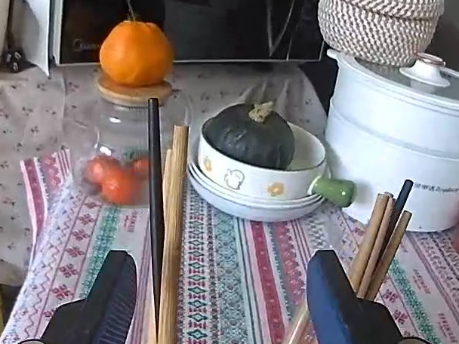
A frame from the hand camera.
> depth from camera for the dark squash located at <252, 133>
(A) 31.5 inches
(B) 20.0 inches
(B) 20.0 inches
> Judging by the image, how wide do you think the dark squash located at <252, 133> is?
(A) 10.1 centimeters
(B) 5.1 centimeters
(A) 10.1 centimeters
